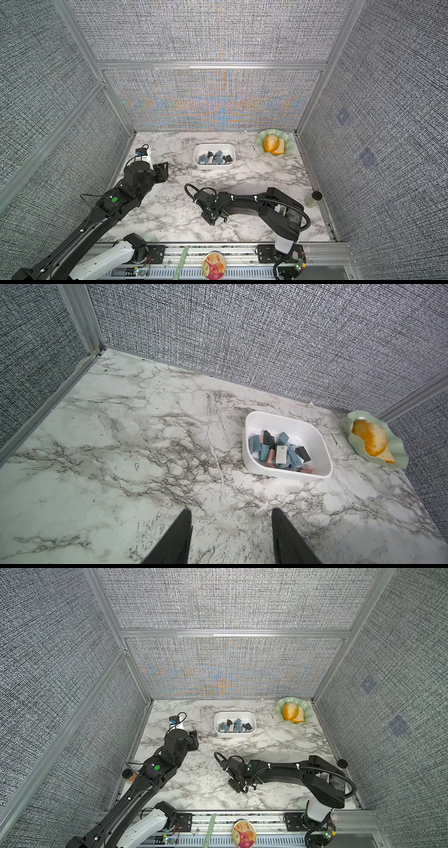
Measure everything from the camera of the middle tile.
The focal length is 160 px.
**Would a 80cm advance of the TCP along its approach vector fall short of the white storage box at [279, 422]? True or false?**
False

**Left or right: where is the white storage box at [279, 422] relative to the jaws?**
Right

